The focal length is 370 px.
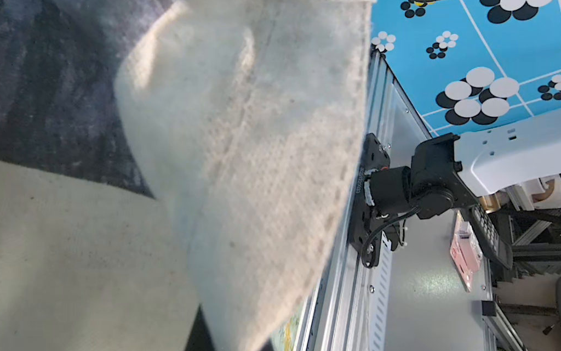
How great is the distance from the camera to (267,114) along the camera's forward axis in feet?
0.259

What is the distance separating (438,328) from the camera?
2.419 feet

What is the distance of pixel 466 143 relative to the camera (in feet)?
1.607

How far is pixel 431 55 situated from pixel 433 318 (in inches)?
17.95

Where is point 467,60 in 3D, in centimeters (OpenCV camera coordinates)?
(35.8, -21.8, 77.1)

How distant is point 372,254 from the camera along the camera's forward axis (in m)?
0.593

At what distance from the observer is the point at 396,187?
0.568 metres

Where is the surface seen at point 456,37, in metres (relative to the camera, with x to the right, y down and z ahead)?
(0.328, -0.253, 0.738)

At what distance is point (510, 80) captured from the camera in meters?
0.782

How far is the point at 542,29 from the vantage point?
0.691m

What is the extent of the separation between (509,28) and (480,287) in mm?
533

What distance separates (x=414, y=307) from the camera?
26.82 inches

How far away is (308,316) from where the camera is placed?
0.460 m

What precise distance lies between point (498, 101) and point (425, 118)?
0.139m

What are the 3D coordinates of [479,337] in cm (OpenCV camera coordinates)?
(38.7, 29.2, 89.3)
